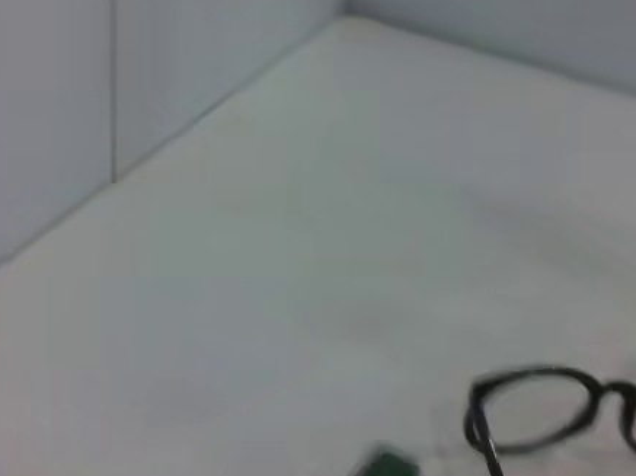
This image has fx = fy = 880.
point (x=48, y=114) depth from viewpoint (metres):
0.454
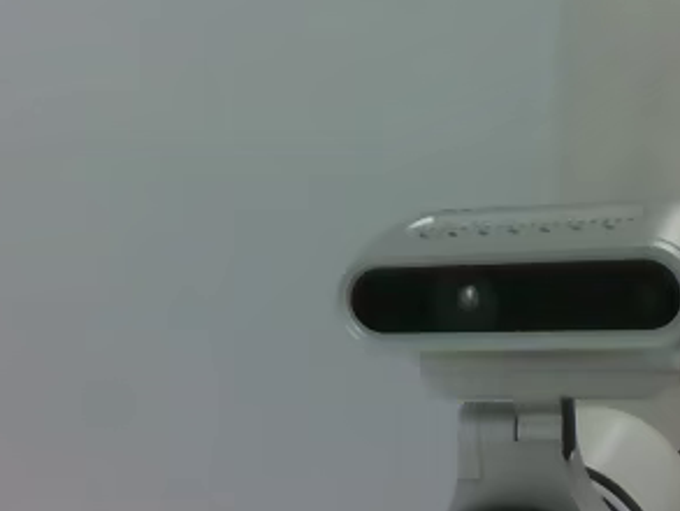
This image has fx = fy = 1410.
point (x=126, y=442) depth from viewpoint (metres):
0.758
